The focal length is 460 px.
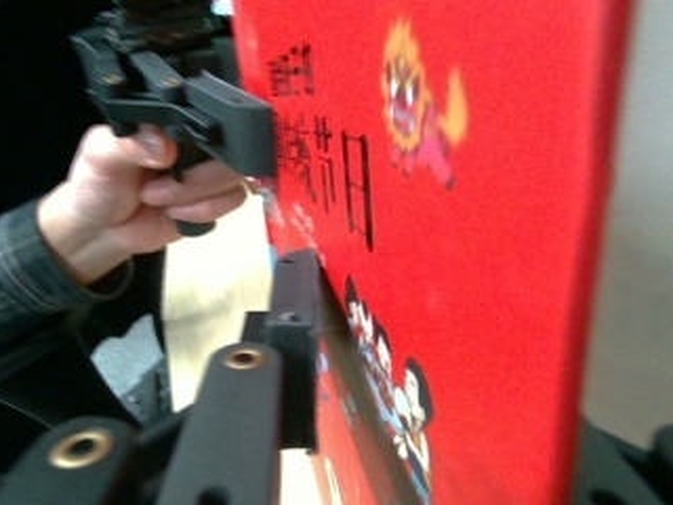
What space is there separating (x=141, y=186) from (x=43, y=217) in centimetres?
9.3

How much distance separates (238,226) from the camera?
0.432m

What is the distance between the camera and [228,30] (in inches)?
8.49

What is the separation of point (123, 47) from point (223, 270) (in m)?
0.228

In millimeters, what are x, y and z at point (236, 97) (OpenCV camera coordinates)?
(-32, -49, 143)

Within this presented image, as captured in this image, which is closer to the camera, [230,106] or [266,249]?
[230,106]

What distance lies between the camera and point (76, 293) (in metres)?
0.312

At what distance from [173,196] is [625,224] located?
231mm

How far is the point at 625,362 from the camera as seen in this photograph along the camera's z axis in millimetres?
191

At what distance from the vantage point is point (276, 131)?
0.452ft

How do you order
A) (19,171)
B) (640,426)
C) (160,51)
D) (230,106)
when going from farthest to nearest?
(19,171) > (160,51) > (640,426) > (230,106)

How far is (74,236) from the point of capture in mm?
285

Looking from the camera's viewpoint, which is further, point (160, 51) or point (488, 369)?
point (160, 51)

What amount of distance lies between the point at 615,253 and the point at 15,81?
109.2cm

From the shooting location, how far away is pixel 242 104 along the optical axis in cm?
13.9

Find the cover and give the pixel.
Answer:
[467, 198]

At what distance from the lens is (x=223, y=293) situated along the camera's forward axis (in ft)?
1.202

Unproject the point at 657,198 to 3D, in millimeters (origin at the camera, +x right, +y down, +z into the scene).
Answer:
(155, -26, 233)
